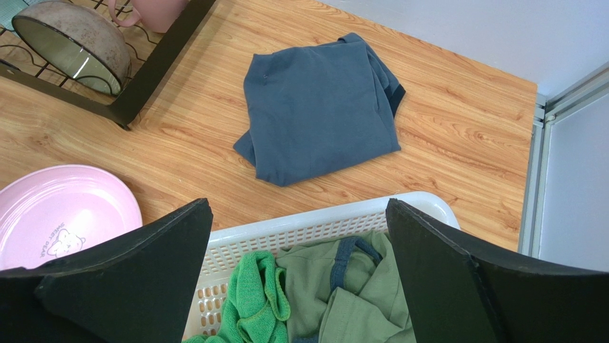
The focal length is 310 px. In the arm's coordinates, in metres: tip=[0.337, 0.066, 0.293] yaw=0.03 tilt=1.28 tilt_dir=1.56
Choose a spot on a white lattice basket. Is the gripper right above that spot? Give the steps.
White lattice basket: at (276, 234)
Where the gripper would land: (279, 259)
Error right in the image ≈ -0.006 m
Error up in the image ≈ 0.021 m
Image right, in the arm's axes = (cos(yaw), sin(yaw)) = (cos(0.03), sin(0.03)) = (1.000, 0.030)
Image up, in the arm's axes = (-sin(yaw), cos(yaw)) = (-0.030, 1.000)
Move = error right * image right + error up * image up = -0.006 * (1.000, 0.030) + 0.021 * (-0.030, 1.000) = (-0.007, 0.021) m
Target = tip + move = (0.337, 0.066) + (-0.007, 0.021) = (0.330, 0.087) m
Distance to move = sqrt((-0.007)^2 + 0.021^2) = 0.022 m
Lined up (within 0.02 m)? 0.022 >= 0.02, so no
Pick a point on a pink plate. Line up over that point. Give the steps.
Pink plate: at (68, 206)
Where the gripper would land: (279, 259)
Error right in the image ≈ -0.273 m
Error up in the image ≈ 0.068 m
Image right, in the arm's axes = (cos(yaw), sin(yaw)) = (cos(0.03), sin(0.03)) = (1.000, 0.030)
Image up, in the arm's axes = (-sin(yaw), cos(yaw)) = (-0.030, 1.000)
Move = error right * image right + error up * image up = -0.273 * (1.000, 0.030) + 0.068 * (-0.030, 1.000) = (-0.275, 0.060) m
Target = tip + move = (0.337, 0.066) + (-0.275, 0.060) = (0.062, 0.126) m
Distance to move = sqrt((-0.275)^2 + 0.060^2) = 0.281 m
Lined up before the move (within 0.02 m)? 0.281 >= 0.02, so no
